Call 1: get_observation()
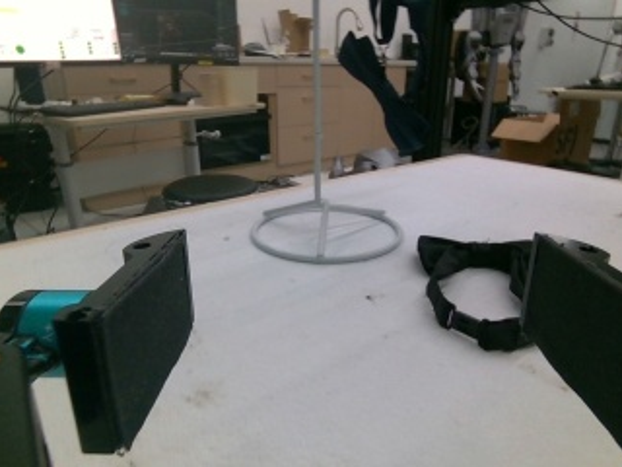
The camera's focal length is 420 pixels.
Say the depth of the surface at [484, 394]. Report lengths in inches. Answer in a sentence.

The surface at [484, 394] lies at roughly 7.8 inches from the camera.

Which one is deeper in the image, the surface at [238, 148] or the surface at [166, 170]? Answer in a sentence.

Between the surface at [238, 148] and the surface at [166, 170], the one that lies farther from the camera is the surface at [238, 148].

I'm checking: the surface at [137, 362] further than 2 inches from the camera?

yep

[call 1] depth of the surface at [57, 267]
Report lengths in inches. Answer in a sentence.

The surface at [57, 267] sits 12.9 inches from the camera.

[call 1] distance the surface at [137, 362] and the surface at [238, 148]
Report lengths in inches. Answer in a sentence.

The distance of the surface at [137, 362] from the surface at [238, 148] is about 111.1 inches.

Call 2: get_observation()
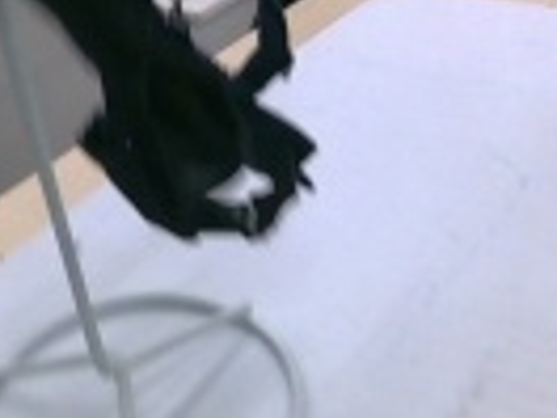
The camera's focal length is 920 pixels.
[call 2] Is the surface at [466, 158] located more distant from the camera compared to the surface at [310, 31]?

nope

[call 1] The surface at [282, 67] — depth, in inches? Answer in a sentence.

In camera coordinates, the surface at [282, 67] has a depth of 111.3 inches.

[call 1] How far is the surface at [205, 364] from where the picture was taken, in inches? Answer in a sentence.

The depth of the surface at [205, 364] is 8.6 inches.

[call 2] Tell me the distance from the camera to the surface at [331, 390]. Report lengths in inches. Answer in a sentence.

Looking through the camera, the surface at [331, 390] is about 14.9 inches away.

